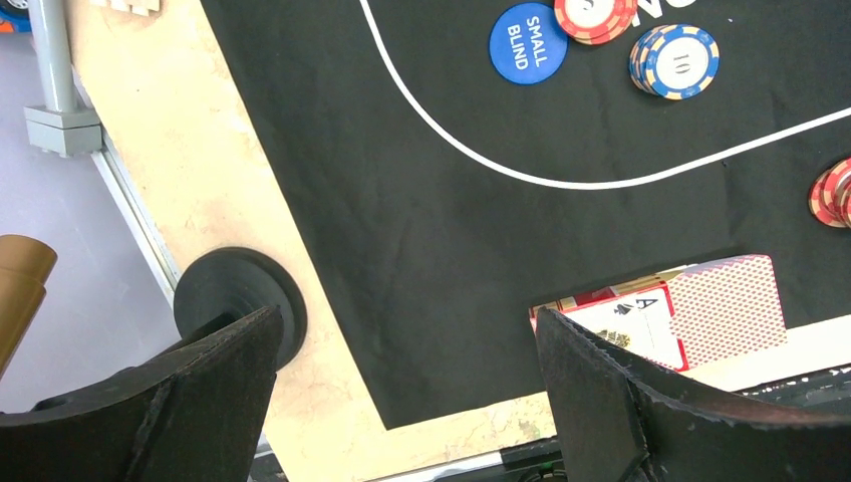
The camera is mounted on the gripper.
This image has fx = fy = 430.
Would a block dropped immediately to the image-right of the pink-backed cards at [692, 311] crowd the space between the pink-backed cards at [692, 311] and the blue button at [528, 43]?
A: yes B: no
B
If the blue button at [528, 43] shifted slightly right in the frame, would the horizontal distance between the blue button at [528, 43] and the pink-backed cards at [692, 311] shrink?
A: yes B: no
A
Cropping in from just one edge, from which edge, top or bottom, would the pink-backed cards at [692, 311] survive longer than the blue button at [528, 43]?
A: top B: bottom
A
